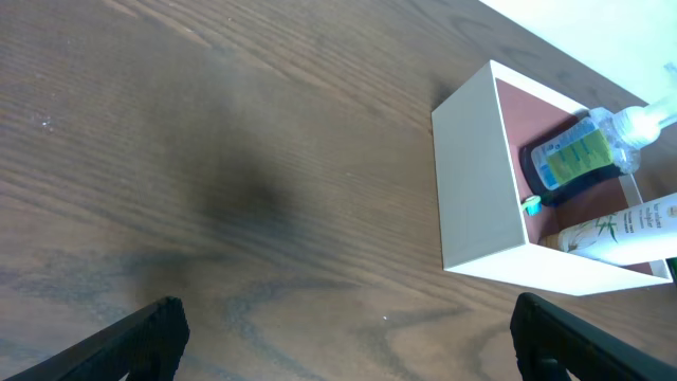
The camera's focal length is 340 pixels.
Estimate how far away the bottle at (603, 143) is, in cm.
36.0
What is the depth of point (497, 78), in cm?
34.2
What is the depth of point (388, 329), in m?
0.275
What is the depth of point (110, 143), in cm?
24.0
